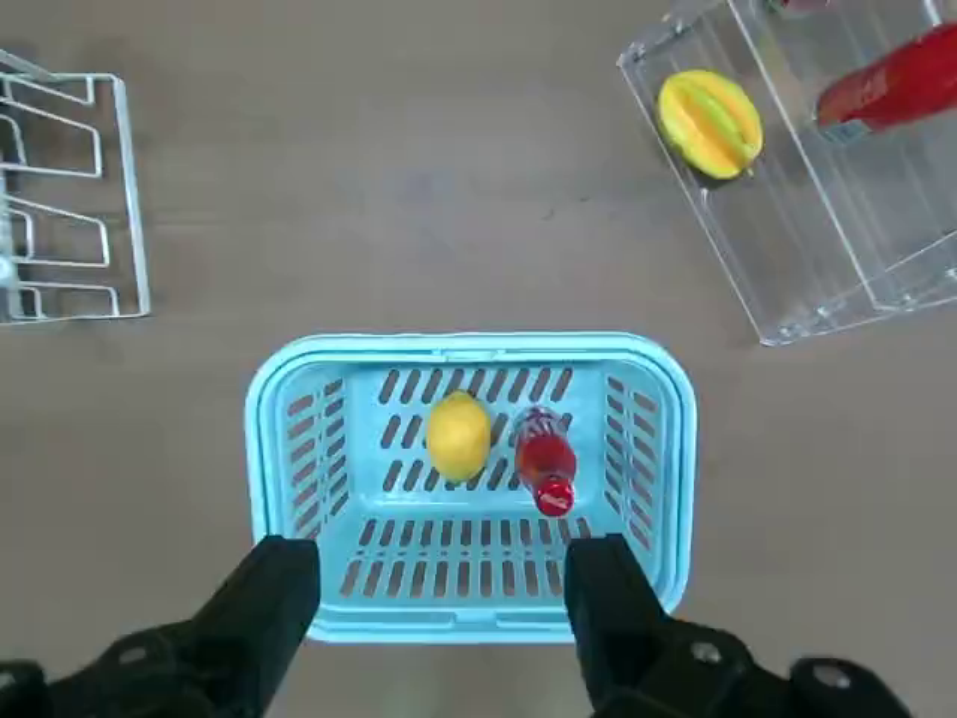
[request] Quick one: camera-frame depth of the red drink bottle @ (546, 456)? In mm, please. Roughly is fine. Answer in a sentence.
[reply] I'd estimate 457mm.
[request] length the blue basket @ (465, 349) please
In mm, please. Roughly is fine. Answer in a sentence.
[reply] I'd put the blue basket @ (465, 349) at 324mm.
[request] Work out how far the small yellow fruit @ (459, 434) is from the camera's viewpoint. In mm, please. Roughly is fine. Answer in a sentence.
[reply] I'd say 538mm.
